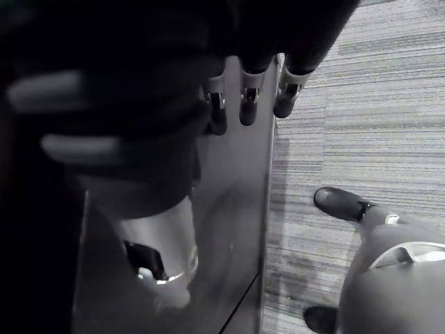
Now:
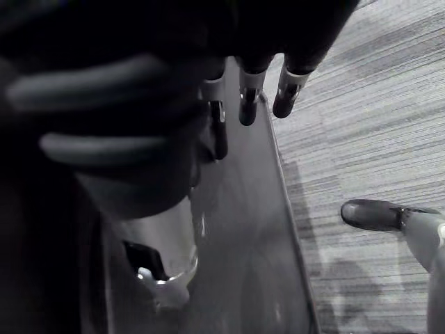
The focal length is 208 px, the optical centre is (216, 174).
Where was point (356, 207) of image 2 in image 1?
[329, 193]
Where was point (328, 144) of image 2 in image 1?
[324, 129]
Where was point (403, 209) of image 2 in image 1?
[369, 205]
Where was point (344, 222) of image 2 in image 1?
[314, 204]
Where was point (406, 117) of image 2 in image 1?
[402, 123]
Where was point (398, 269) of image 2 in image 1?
[346, 255]
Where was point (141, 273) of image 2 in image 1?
on the gripper
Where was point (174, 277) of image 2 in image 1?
on the gripper
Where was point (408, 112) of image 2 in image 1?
[407, 118]
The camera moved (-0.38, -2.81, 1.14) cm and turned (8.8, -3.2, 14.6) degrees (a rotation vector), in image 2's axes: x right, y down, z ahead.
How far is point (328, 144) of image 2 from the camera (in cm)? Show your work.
Match in image 1: (324, 129)
Lens distortion: small
With the camera's turn undone = (324, 129) rotated by (-8.8, 3.2, -14.6) degrees = (324, 134)
Disparity in y = 134 - 144 = -10 px
Pixels from centre = 134 - 174 = -40 px
Depth = (focal length * move down - pixels from centre * move ahead) / disparity = (208 * (-2.81) - (-40) * 1.14) / (-10) = (-584.48 - (-45.6)) / (-10) = -538.88 / (-10) = 53.9 cm
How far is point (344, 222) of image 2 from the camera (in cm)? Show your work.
Match in image 1: (314, 204)
Lens distortion: small
With the camera's turn undone = (314, 204) rotated by (-8.8, 3.2, -14.6) degrees = (340, 210)
Disparity in y = 210 - 222 = -12 px
Pixels from centre = 210 - 174 = 36 px
Depth = (focal length * move down - pixels from centre * move ahead) / disparity = (208 * (-2.81) - 36 * 1.14) / (-12) = (-584.48 - 41.04) / (-12) = -625.52 / (-12) = 52.1 cm
